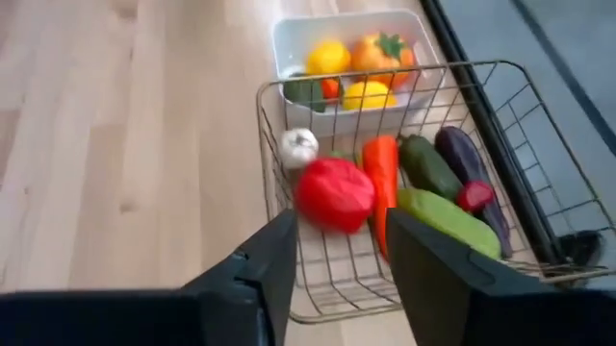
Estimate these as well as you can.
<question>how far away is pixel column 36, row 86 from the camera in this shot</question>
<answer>Somewhere near 0.447 metres.</answer>
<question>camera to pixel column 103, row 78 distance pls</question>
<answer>0.455 metres, roughly.</answer>
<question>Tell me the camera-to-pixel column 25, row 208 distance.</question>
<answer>About 0.369 metres.</answer>
